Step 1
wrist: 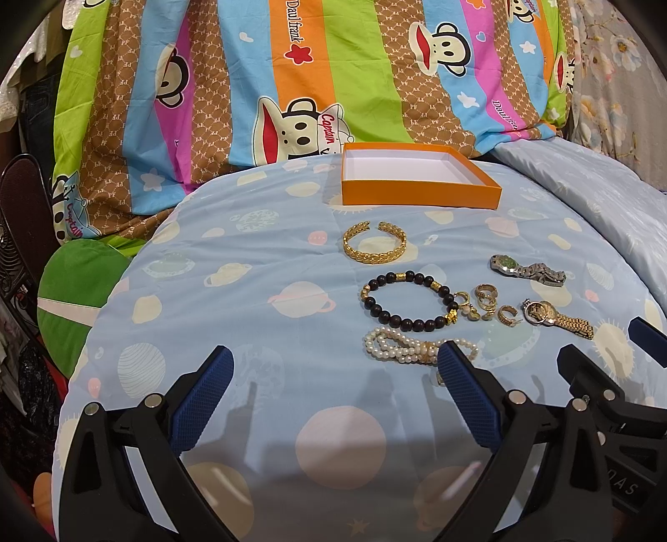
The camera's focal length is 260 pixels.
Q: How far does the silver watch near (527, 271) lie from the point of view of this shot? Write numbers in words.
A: nineteen centimetres
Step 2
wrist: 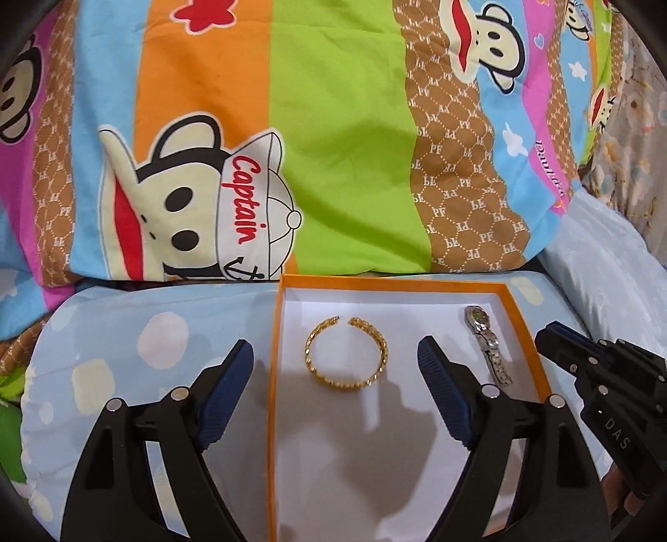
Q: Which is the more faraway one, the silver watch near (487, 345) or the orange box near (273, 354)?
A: the silver watch
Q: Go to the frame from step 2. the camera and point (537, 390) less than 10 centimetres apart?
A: no
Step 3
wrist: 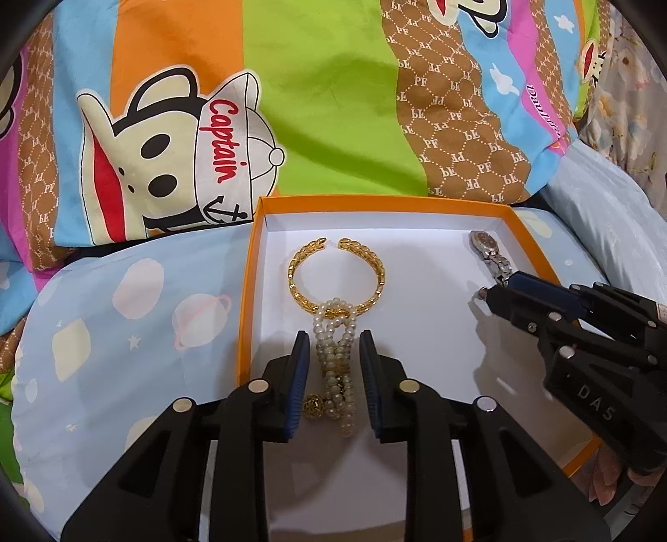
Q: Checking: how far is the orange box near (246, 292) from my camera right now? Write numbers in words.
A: twelve centimetres
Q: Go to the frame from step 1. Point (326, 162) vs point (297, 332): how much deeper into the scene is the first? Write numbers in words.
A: twenty-six centimetres
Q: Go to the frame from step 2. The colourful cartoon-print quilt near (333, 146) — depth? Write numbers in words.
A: twenty-two centimetres
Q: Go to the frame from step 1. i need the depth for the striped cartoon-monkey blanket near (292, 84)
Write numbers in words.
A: forty-five centimetres
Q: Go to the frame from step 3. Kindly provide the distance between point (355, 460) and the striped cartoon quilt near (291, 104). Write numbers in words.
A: twenty-six centimetres
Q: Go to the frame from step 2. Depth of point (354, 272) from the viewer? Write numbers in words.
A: twenty-five centimetres
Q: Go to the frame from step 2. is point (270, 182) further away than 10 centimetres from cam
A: yes
